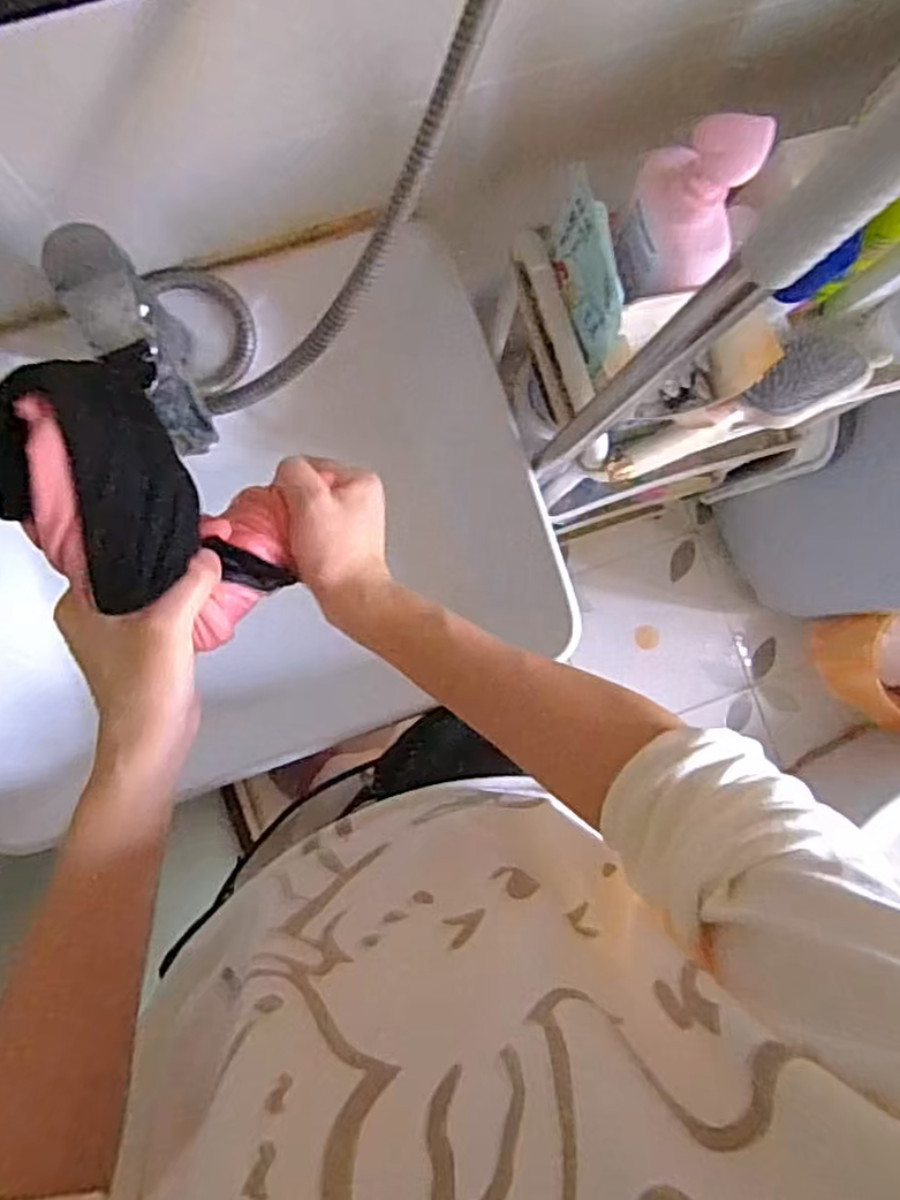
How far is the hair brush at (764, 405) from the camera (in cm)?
55.9
